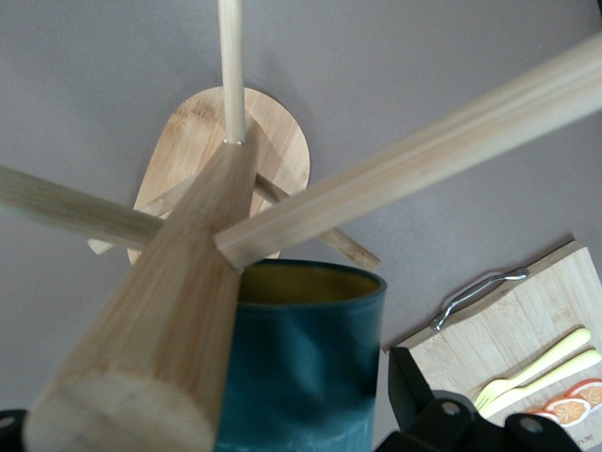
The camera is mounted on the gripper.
Operator: How far off is the surface at 403,314 from whoever took this picture? Answer in a sentence.
Robot: That's 16.0 in.
Operator: Find the distance between the surface at 572,360 and the camera. Tell me briefly.
Robot: 16.9 in.
Operator: Estimate the extra distance from the camera to the surface at 460,209 compared with the surface at 464,153. Answer in a sentence.
Robot: It's 11.8 in deeper.
Operator: How far away from the viewer does the surface at 539,221 sit? Answer in a sentence.
Robot: The depth is 14.7 in.
Operator: how far away is the surface at 565,279 from the camera in this shot
Answer in a sentence.
Robot: I'd say 15.2 in.
Operator: Please estimate how far the surface at 464,153 lies from the surface at 460,209. Tell me briefly.
Robot: About 12.8 in.
Operator: How far from the camera would you say the surface at 465,244 is? Tell me briefly.
Robot: 14.9 in from the camera.
